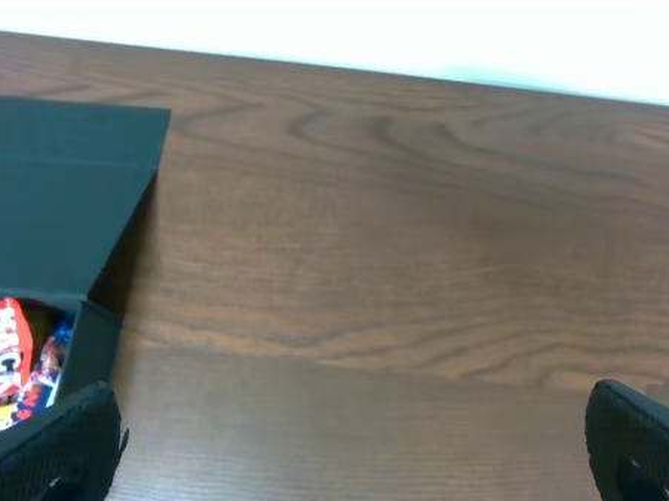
Which is at less depth: the spot at pixel [63, 329] or the spot at pixel [11, 14]?
A) the spot at pixel [11, 14]
B) the spot at pixel [63, 329]
B

Which one is more distant from the lens: the spot at pixel [152, 103] or the spot at pixel [479, 360]?
A) the spot at pixel [152, 103]
B) the spot at pixel [479, 360]
A

Is the spot at pixel [482, 117] nearer to the point the photo was taken from than the spot at pixel [223, 415]?
A) Yes
B) No
B

